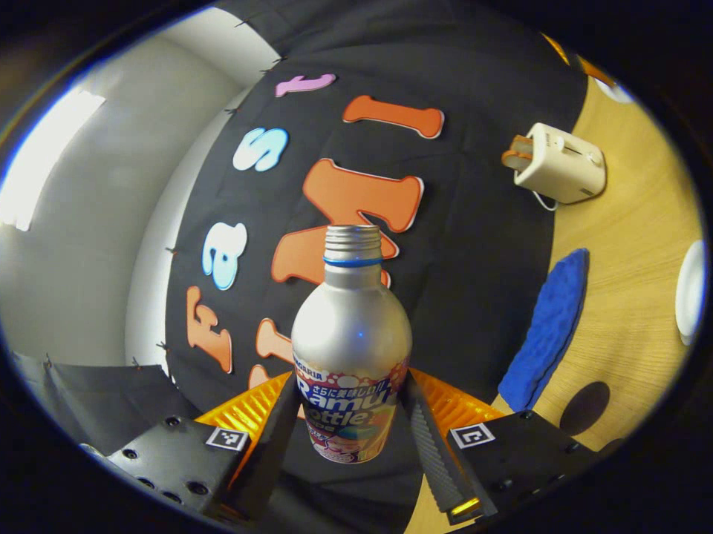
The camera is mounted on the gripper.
Q: In three-dimensional space, how far apart are the spot at [209, 338] and the spot at [221, 292]?
A: Straight line: 20.6 centimetres.
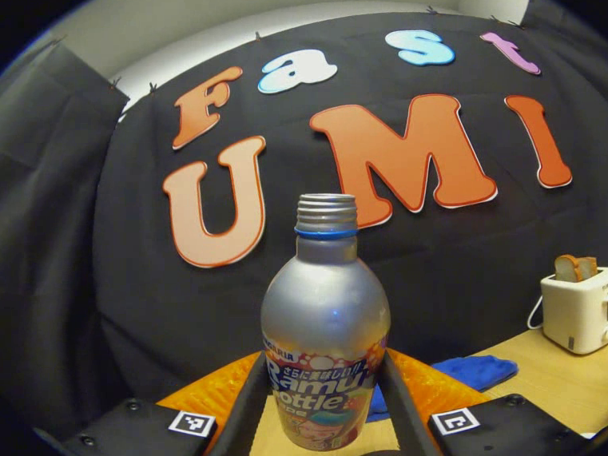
Q: In three-dimensional space, how far apart are the spot at [212, 398] and the spot at [370, 356]?
A: Straight line: 6.6 centimetres.
